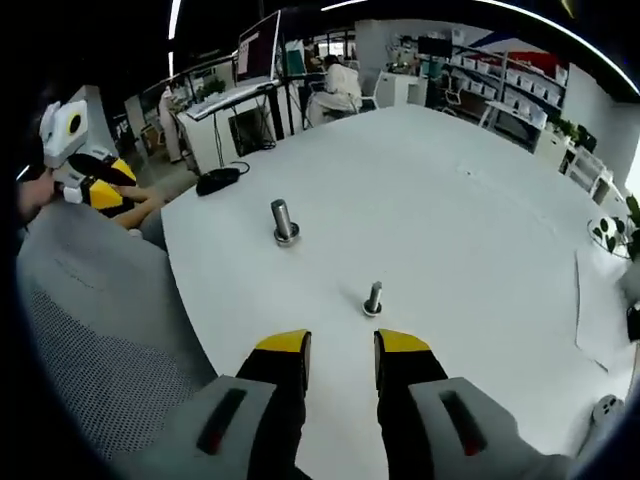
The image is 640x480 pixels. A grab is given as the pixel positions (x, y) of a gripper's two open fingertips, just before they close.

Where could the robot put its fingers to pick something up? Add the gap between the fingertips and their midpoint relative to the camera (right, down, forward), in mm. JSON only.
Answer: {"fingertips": [[266, 226], [300, 215]], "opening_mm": 50, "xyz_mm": [-69, -21, 284]}

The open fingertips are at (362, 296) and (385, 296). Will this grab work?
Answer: Yes

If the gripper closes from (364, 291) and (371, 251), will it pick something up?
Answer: No

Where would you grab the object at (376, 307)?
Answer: [[371, 277], [376, 324]]

